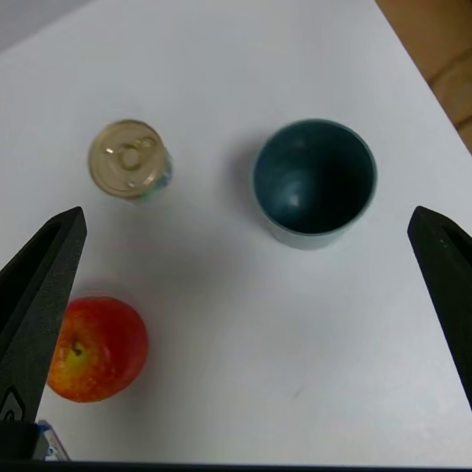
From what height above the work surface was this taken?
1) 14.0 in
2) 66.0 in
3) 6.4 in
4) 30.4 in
1
